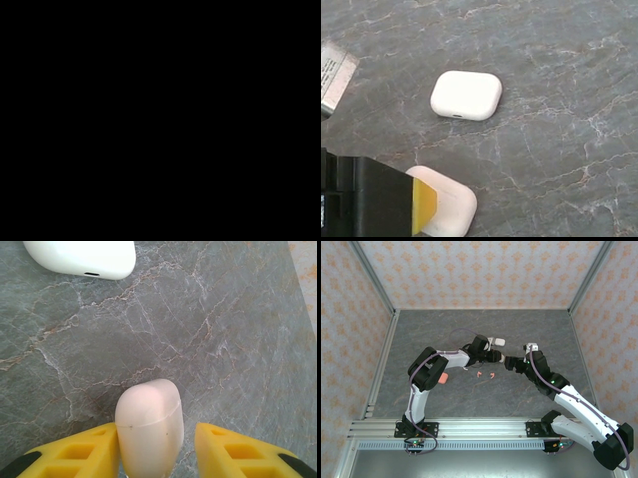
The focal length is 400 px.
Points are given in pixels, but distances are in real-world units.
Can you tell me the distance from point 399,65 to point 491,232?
0.205 metres

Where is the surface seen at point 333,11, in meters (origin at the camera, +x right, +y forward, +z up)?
(-0.180, 0.491, 0.132)

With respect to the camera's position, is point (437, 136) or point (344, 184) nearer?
point (344, 184)

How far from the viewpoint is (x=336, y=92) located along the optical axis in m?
0.225

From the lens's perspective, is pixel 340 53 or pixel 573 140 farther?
pixel 573 140

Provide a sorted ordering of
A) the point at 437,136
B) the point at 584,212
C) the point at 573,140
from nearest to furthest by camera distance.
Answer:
the point at 584,212
the point at 573,140
the point at 437,136

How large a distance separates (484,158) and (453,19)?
17.5cm

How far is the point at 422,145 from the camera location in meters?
0.346

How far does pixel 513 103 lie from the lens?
35.5cm

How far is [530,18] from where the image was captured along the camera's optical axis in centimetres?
41.1

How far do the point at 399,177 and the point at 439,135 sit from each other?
11.4 centimetres

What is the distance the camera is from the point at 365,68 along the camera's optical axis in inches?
16.48

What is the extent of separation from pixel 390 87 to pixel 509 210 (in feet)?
0.588

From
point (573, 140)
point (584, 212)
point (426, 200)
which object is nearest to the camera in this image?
point (426, 200)

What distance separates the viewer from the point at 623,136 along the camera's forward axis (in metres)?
0.316

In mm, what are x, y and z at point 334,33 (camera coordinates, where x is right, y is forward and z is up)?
(-170, 465, 101)

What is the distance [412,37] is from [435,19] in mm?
32

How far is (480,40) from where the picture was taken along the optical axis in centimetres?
40.7

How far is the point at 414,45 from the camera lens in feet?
1.390

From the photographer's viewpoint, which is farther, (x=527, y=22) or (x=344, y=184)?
(x=527, y=22)

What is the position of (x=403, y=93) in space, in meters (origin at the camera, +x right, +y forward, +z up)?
(-0.075, 0.387, 0.024)

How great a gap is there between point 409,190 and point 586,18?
0.248 m

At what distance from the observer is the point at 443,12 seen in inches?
17.47
